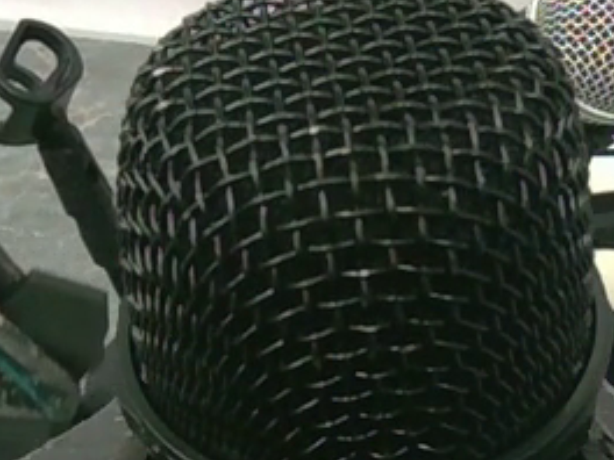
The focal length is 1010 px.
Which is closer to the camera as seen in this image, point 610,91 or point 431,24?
point 431,24

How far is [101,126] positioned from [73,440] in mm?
718

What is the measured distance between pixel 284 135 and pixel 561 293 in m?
0.030

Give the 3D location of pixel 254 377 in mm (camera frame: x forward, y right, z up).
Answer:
(89, -4, -13)

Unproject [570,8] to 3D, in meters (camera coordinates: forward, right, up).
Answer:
(0.280, 0.075, 0.063)

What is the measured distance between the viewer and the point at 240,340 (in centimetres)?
8.8

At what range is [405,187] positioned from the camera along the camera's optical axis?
82 mm

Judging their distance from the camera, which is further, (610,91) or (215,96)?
(610,91)

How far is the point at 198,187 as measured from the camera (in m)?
0.086

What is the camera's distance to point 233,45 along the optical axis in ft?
0.292

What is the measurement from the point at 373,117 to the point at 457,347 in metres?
0.021

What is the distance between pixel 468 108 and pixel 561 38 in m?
0.209

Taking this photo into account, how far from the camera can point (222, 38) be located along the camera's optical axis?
9.0cm

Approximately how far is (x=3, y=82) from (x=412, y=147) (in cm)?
37.1

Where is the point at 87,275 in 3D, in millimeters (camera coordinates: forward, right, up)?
(678, -144, -30)

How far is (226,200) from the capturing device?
0.084 meters

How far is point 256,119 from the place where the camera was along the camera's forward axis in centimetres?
8.4

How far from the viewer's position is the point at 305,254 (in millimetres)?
83

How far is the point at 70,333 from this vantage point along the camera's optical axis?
1.032 feet
